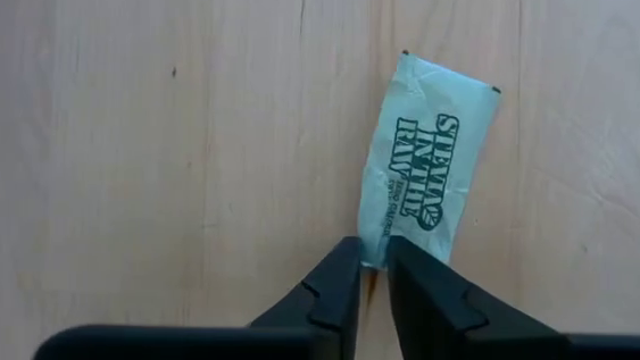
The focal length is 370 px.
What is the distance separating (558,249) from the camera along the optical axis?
102 mm

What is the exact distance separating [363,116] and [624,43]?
78 millimetres

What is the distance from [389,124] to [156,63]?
67mm

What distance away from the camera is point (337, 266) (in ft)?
0.27

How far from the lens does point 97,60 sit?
104mm

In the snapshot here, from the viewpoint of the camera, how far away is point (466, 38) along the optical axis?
4.10 inches

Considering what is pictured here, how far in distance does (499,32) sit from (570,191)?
0.05 meters

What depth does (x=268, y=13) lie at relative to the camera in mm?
105

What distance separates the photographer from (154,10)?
0.344 ft

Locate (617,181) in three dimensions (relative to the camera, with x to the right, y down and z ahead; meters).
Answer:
(0.085, 0.000, 0.102)

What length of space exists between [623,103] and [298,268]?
104mm

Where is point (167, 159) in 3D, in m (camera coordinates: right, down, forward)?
(-0.042, -0.006, 0.103)

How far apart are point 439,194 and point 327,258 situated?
3.3 cm

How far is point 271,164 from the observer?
0.337 ft

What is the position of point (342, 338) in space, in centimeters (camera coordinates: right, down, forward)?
(0.4, 2.6, 6.0)

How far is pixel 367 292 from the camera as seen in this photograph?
9.7 cm

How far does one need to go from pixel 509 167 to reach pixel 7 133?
0.14m

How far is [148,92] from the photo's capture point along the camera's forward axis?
4.09 inches
